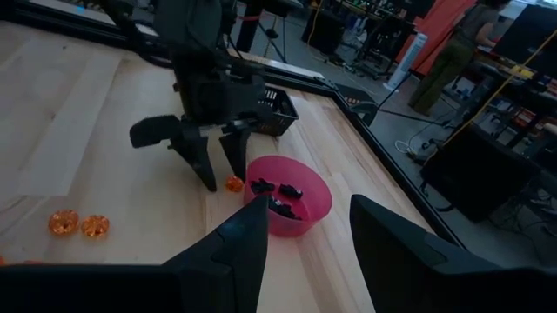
Question: How far forward must the end effector still travel before its fingertips come level with the pink bowl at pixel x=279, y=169?
Answer: 28.7 centimeters

Question: Sideways, where's the pink bowl compared to the fingertips?
Answer: 1.4 centimeters left

